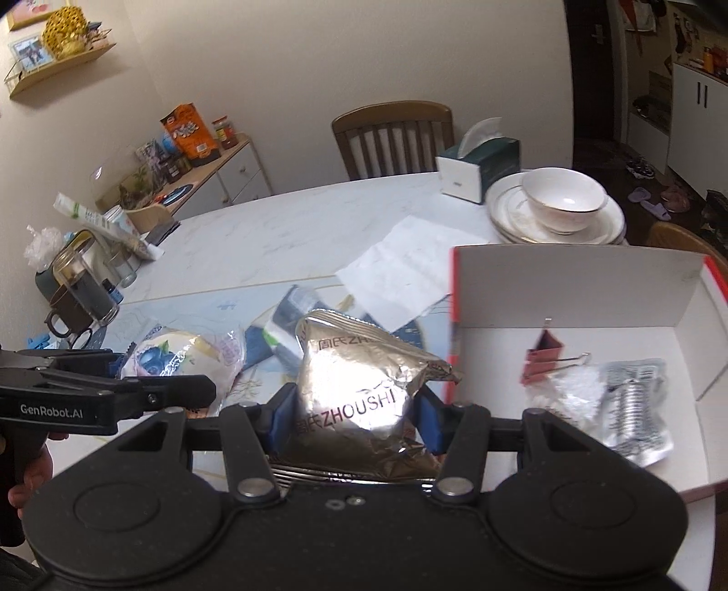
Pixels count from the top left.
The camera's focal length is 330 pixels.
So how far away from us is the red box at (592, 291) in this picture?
It's about 27.1 cm away.
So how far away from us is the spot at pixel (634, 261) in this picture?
It's about 23.2 cm away.
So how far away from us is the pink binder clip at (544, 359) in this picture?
It's about 25.8 cm away.
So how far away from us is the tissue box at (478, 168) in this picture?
It's about 46.1 cm away.
